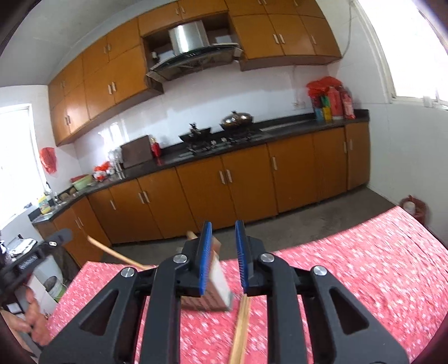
### depth from camera for the holder located at <216, 283>
A: 0.16 m B: 0.37 m C: 0.24 m D: 0.56 m
C

### Is the surface at <267, 68> less than 0.9 m from the camera?
A: Yes B: No
B

### the surface at <317, 68> vs the surface at <213, 155>, which is further away
A: the surface at <317, 68> B: the surface at <213, 155>
A

### Checking: how far is the holder located at <216, 283> from the surface at <124, 91>?
A: 3.66 m B: 7.82 m C: 16.72 m D: 1.71 m
D

### From the camera's point of view, which is nearer: the surface at <295, 88> or the surface at <124, 91>?
A: the surface at <295, 88> B: the surface at <124, 91>
B

### Camera distance of the surface at <347, 88>?
A: 1.30 m B: 2.67 m
A

